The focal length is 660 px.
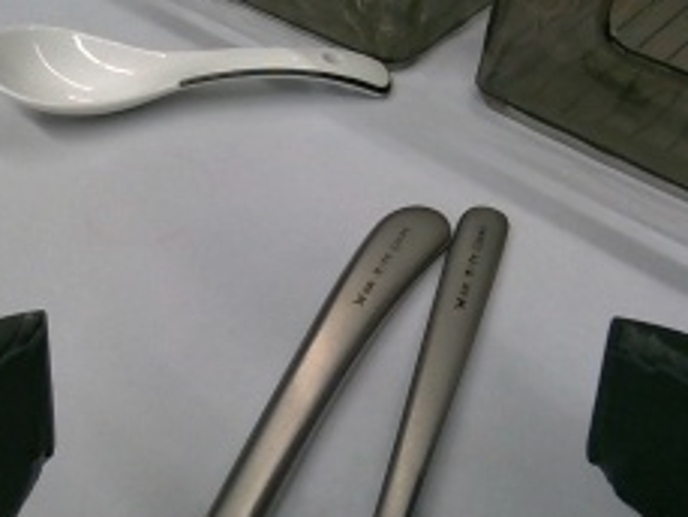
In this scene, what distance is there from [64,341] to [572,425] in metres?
0.12

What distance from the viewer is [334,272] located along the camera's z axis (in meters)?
0.17

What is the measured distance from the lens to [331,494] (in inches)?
5.18

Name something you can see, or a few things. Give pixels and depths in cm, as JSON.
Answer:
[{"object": "metal knife", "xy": [340, 326], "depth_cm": 15.4}]

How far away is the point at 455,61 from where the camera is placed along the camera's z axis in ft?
0.76

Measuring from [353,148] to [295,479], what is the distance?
0.11m

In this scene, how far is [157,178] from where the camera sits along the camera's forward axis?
0.19 metres

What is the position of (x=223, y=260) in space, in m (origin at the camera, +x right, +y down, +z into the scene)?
(-0.033, 0.000, 0.173)

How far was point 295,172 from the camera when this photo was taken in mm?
196

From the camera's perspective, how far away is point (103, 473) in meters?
0.13

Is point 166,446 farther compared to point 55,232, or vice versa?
point 55,232

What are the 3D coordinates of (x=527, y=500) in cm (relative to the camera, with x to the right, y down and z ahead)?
(3.6, 4.8, 13.2)

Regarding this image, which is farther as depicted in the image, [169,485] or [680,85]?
[680,85]

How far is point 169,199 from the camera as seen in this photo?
0.617 feet

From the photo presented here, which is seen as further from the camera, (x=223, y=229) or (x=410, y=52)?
(x=410, y=52)

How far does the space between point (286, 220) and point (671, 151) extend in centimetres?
10.4

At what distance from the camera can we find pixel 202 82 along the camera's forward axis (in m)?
0.21
